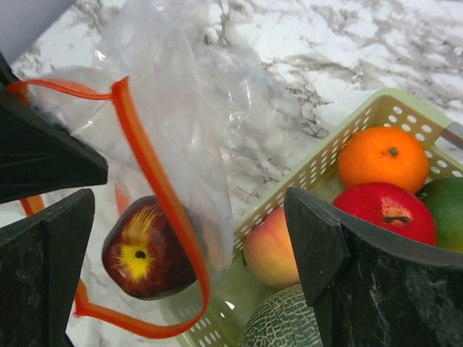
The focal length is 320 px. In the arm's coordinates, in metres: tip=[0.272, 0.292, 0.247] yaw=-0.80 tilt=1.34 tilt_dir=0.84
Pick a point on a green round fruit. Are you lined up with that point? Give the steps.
Green round fruit: pixel (282, 322)
Spot straight below the gripper: (245, 251)
Offset right in the picture ≈ 0.031 m
Offset up in the picture ≈ -0.058 m
Picture right, in the arm's axes = (cos(yaw), sin(yaw)) = (cos(-0.80), sin(-0.80)) = (0.697, -0.717)
Picture up, in the arm's axes = (-sin(yaw), cos(yaw)) = (0.717, 0.697)
Move = offset right × picture right + offset up × picture up = 0.031 × (0.697, -0.717) + (-0.058) × (0.717, 0.697) = (-0.020, -0.063) m
New position = tip + move = (0.272, 0.292) + (-0.020, -0.063) = (0.252, 0.229) m
Distance to move = √((-0.020)² + (-0.063)²) = 0.066 m
Lined up (within 0.02 m)? 0.066 ≥ 0.02, so no
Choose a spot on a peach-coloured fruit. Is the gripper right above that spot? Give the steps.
Peach-coloured fruit: pixel (270, 261)
Spot straight below the gripper: (245, 251)
Offset right in the picture ≈ 0.023 m
Offset up in the picture ≈ -0.010 m
Picture right, in the arm's axes = (cos(yaw), sin(yaw)) = (cos(-0.80), sin(-0.80)) = (0.697, -0.717)
Picture up, in the arm's axes = (-sin(yaw), cos(yaw)) = (0.717, 0.697)
Move = offset right × picture right + offset up × picture up = 0.023 × (0.697, -0.717) + (-0.010) × (0.717, 0.697) = (0.009, -0.023) m
New position = tip + move = (0.272, 0.292) + (0.009, -0.023) = (0.281, 0.269) m
Distance to move = √(0.009² + (-0.023)²) = 0.025 m
Lined up (within 0.02 m)? 0.025 ≥ 0.02, so no
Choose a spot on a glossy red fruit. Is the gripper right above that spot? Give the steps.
Glossy red fruit: pixel (382, 204)
Spot straight below the gripper: (245, 251)
Offset right in the picture ≈ 0.113 m
Offset up in the picture ≈ 0.021 m
Picture right, in the arm's axes = (cos(yaw), sin(yaw)) = (cos(-0.80), sin(-0.80)) = (0.697, -0.717)
Picture up, in the arm's axes = (-sin(yaw), cos(yaw)) = (0.717, 0.697)
Move = offset right × picture right + offset up × picture up = 0.113 × (0.697, -0.717) + 0.021 × (0.717, 0.697) = (0.094, -0.066) m
New position = tip + move = (0.272, 0.292) + (0.094, -0.066) = (0.366, 0.226) m
Distance to move = √(0.094² + (-0.066)²) = 0.115 m
Lined up (within 0.02 m)? 0.115 ≥ 0.02, so no
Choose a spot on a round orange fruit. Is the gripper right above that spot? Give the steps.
Round orange fruit: pixel (382, 153)
Spot straight below the gripper: (245, 251)
Offset right in the picture ≈ 0.130 m
Offset up in the picture ≈ 0.074 m
Picture right, in the arm's axes = (cos(yaw), sin(yaw)) = (cos(-0.80), sin(-0.80)) = (0.697, -0.717)
Picture up, in the arm's axes = (-sin(yaw), cos(yaw)) = (0.717, 0.697)
Move = offset right × picture right + offset up × picture up = 0.130 × (0.697, -0.717) + 0.074 × (0.717, 0.697) = (0.144, -0.042) m
New position = tip + move = (0.272, 0.292) + (0.144, -0.042) = (0.416, 0.250) m
Distance to move = √(0.144² + (-0.042)²) = 0.150 m
Lined up (within 0.02 m)? 0.150 ≥ 0.02, so no
